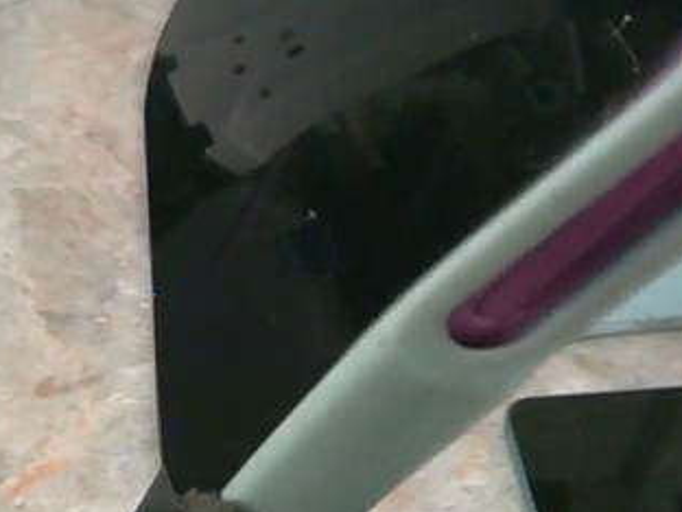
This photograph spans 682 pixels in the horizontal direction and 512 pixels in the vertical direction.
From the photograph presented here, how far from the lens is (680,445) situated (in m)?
0.37

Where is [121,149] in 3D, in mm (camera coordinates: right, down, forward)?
(-126, -61, 478)

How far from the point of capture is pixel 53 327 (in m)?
0.40

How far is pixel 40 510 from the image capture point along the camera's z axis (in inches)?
13.29

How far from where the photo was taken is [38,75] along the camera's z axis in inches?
20.52

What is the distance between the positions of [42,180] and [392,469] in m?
0.43

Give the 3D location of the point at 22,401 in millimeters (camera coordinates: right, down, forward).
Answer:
(-140, 64, 369)

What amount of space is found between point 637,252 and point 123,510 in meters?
0.32

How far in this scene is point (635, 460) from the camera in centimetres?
36.0

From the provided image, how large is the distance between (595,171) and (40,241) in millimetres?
413

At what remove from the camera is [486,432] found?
37.4cm

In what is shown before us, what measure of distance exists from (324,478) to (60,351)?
0.34m

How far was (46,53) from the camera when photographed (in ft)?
1.76

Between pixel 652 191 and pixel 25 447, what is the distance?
0.35 metres

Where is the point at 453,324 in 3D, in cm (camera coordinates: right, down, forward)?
(0.8, 0.5, 6.2)

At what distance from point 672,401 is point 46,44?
0.42 metres

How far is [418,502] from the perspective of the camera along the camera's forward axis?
35.2 centimetres

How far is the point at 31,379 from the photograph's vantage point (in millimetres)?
377
